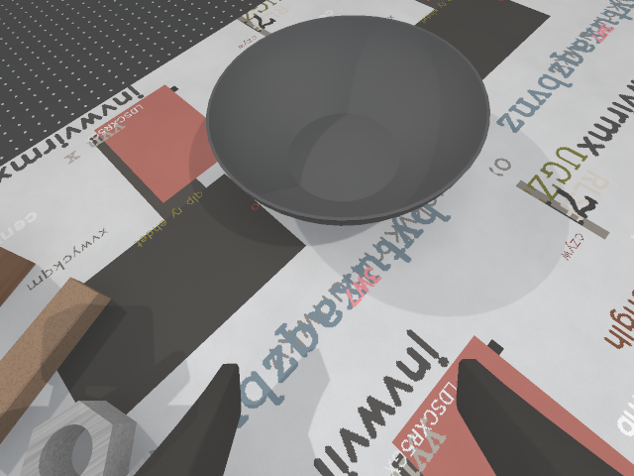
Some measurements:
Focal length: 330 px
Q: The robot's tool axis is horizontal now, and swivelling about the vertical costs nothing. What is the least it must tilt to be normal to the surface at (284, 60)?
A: 34°
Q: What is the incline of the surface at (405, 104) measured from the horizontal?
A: 41°
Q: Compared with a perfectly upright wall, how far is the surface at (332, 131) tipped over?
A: 90°
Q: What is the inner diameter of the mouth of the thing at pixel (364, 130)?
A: 0.16 metres
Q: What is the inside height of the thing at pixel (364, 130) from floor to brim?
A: 0.05 metres
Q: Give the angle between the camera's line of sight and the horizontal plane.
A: 63°
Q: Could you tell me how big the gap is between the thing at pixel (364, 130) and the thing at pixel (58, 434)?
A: 0.13 metres
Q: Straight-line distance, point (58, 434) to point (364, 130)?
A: 0.25 metres
